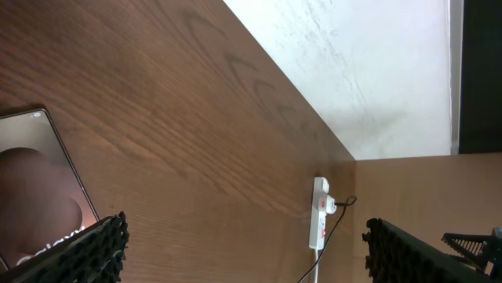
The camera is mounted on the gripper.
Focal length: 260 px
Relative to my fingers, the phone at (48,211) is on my left.
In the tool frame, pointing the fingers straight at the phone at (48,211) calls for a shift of 0.20 meters left and 0.10 meters down.
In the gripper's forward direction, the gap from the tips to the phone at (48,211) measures 0.12 meters.
